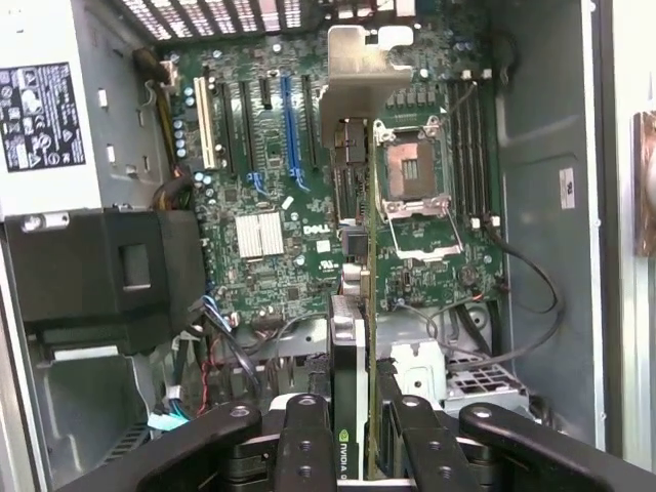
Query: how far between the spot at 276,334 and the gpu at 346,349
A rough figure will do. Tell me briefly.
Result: Just about 303 mm.
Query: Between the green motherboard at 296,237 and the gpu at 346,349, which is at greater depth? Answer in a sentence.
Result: I think the green motherboard.
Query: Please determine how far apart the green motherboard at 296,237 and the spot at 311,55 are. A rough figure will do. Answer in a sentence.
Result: My estimate is 180 mm.
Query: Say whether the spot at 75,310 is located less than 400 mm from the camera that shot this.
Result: Yes.
